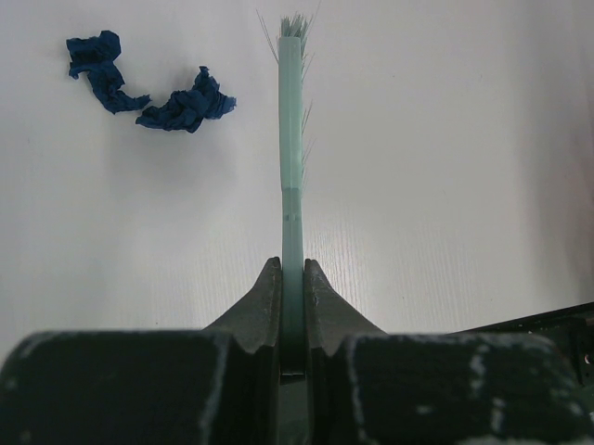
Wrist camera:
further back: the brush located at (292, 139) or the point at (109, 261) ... the point at (109, 261)
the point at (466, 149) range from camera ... 447 millimetres
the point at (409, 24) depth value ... 436 millimetres
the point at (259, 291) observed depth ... 111 millimetres
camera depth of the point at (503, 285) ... 448 millimetres
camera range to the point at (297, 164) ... 158 millimetres
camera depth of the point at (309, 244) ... 376 millimetres
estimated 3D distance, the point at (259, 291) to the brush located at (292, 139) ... 74 millimetres
